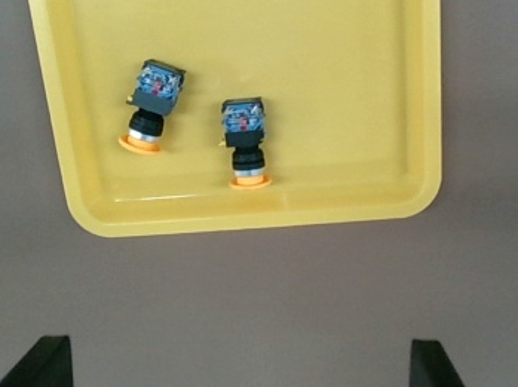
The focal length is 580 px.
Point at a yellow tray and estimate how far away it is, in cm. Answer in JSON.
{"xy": [306, 11], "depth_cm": 49.3}
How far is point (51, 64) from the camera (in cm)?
48.1
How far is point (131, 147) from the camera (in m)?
0.492
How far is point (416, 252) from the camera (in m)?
0.551
